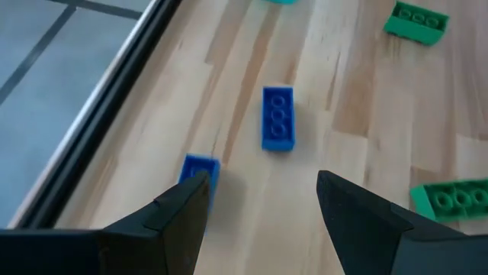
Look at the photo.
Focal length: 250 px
Among the small blue plastic brick at pixel (x=278, y=111) and the green block at pixel (x=417, y=24), the end effector's fingertips are closer to the small blue plastic brick.
